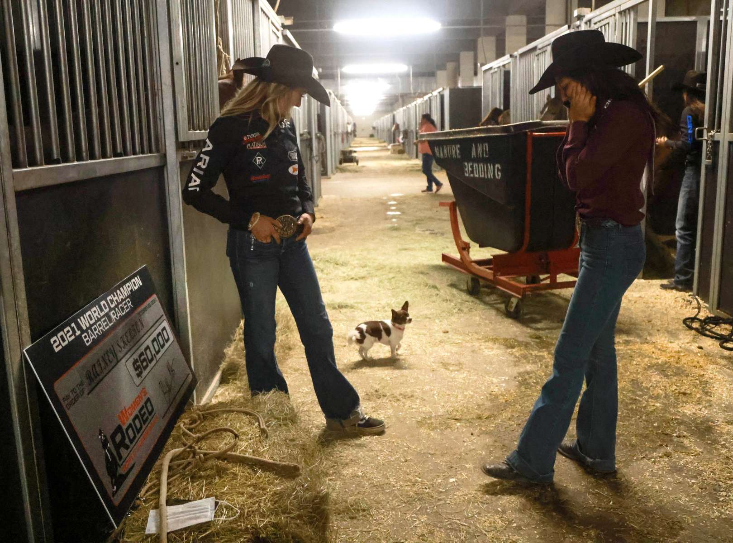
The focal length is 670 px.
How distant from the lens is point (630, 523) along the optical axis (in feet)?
8.30

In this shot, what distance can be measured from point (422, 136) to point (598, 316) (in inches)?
163

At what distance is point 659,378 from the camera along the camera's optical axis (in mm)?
3955

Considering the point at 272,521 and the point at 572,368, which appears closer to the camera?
the point at 272,521

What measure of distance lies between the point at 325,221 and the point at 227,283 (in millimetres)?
6440

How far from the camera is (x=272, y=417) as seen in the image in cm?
279

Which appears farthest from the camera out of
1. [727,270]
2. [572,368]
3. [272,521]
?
[727,270]

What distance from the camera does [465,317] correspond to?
5367 mm

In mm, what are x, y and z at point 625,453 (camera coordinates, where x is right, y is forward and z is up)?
(1198, 3078, -841)

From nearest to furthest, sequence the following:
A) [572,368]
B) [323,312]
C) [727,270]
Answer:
[572,368]
[323,312]
[727,270]

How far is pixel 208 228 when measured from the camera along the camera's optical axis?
393cm

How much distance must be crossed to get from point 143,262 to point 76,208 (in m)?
0.69

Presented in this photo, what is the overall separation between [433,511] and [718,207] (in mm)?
3744

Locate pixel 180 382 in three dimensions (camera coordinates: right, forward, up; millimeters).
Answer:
(-768, 2750, -458)

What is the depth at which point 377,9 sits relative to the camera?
21078 millimetres

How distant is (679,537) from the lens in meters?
2.44

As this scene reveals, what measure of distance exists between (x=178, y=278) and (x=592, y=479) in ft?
6.80

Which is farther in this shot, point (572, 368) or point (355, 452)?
point (355, 452)

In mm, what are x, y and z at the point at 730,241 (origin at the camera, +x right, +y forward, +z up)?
(2735, 5004, 226)

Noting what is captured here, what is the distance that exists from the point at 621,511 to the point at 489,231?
10.7ft

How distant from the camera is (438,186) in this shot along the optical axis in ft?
48.5

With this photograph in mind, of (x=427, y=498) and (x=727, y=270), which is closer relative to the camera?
(x=427, y=498)

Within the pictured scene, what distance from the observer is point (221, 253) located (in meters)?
4.31
